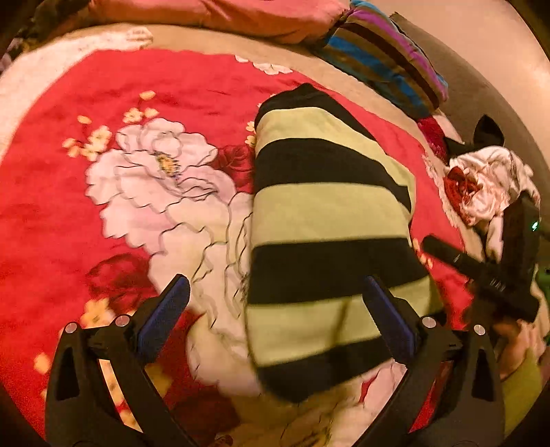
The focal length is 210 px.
Is the distance from the camera to point column 393, row 180 smaller than the distance from the camera to point column 292, row 108? (Y/N)
=> N
Report the point-to-point distance between point column 202, row 245 and point column 110, row 202.
=> 0.090 metres
Please tell me the depth of point column 202, row 245 as seen from the camera.
=> 0.160 metres
Now determine: point column 322, row 172 or point column 348, row 95, which is farther from the camera?
=> Point column 348, row 95
What distance separates point column 110, row 202 from the camera?
=> 0.136 metres
